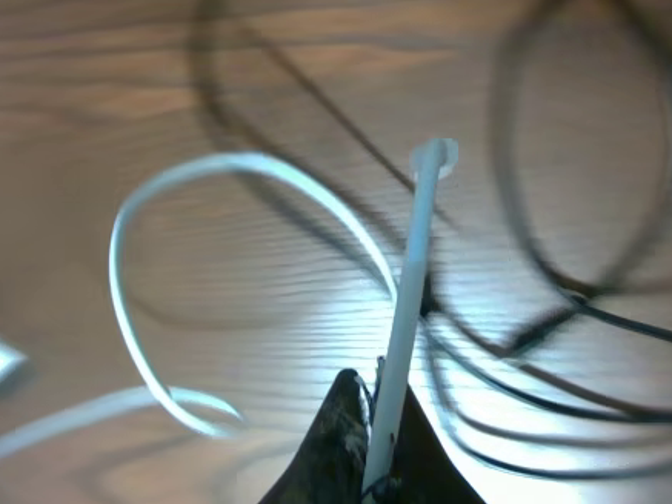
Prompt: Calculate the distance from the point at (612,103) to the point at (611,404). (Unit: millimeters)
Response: 131 mm

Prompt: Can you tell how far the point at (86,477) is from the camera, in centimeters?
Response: 33.2 cm

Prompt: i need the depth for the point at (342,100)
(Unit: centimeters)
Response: 22.2 cm

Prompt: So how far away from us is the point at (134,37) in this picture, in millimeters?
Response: 245 mm

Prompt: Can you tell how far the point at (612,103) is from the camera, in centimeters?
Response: 19.0 cm

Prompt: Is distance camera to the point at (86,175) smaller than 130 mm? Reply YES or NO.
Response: NO

